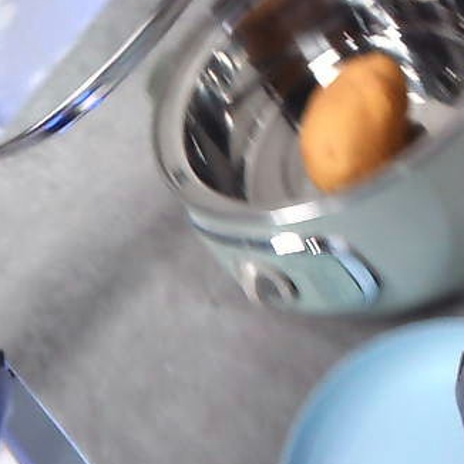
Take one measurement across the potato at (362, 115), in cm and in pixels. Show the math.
Actual size ~ 8.2 cm
Edge pixels: (306, 171), (402, 76)
Apparent size = sqrt((402 - 306)**2 + (171 - 76)**2) = 135 px
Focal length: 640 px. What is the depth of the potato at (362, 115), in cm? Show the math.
Distance from the camera = focal length * actual size / apparent size = 640 * 8.2 / 135 = 38.9 cm
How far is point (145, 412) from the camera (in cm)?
48.4
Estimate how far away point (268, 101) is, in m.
0.462
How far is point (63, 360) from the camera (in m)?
0.559
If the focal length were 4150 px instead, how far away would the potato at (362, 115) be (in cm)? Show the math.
Distance from the camera = focal length * actual size / apparent size = 4150 * 8.2 / 135 = 252.1 cm
